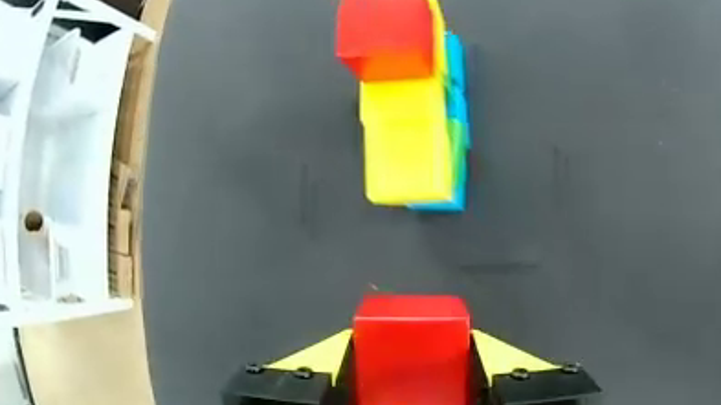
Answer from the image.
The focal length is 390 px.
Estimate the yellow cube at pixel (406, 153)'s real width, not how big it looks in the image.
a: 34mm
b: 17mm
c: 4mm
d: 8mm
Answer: a
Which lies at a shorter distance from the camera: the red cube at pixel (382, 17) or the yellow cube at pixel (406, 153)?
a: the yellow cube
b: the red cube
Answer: b
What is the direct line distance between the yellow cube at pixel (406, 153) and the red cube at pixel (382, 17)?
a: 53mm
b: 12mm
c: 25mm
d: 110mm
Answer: a
